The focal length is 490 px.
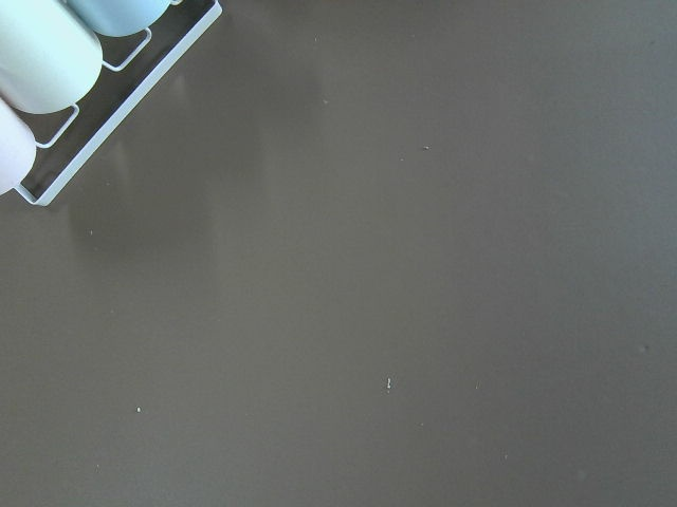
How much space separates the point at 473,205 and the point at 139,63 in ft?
0.98

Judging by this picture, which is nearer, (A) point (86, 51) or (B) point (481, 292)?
(A) point (86, 51)

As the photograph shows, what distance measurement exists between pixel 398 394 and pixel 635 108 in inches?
11.62

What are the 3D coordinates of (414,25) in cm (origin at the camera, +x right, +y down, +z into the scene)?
(6.1, -18.8, 40.0)

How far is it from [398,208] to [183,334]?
0.670 feet

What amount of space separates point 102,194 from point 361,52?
0.25 m

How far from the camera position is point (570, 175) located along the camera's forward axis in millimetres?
390

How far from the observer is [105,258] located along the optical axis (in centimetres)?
41.2

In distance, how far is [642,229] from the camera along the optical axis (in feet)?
1.26

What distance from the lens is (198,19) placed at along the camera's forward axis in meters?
0.41

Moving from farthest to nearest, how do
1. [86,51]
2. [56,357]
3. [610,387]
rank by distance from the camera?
[56,357] → [610,387] → [86,51]

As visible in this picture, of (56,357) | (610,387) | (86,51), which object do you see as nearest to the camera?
(86,51)

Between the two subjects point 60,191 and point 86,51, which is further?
point 60,191

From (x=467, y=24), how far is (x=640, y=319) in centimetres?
27.2

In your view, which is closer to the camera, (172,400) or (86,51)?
(86,51)

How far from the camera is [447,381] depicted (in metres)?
0.39

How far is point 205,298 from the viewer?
40.6 centimetres

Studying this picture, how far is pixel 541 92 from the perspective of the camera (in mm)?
393

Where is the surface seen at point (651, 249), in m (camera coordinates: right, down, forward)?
(0.245, -0.005, 0.385)

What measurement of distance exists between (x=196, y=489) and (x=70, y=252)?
22.3 cm

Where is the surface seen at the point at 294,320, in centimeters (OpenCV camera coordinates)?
(-3.6, 5.2, 40.1)

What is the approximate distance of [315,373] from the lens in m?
0.40

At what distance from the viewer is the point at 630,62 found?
38.9 centimetres
